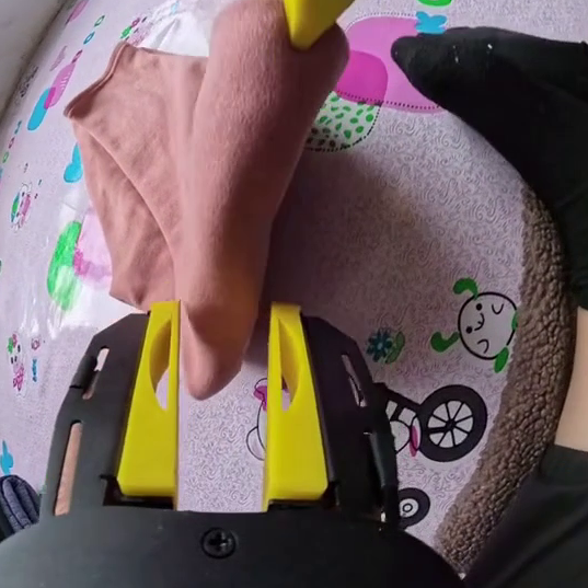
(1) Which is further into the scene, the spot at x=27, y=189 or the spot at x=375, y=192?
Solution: Farther: the spot at x=27, y=189
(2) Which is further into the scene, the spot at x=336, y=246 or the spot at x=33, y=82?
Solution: Farther: the spot at x=33, y=82
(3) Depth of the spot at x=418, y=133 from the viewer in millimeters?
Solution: The camera is 286 mm from the spot at x=418, y=133.
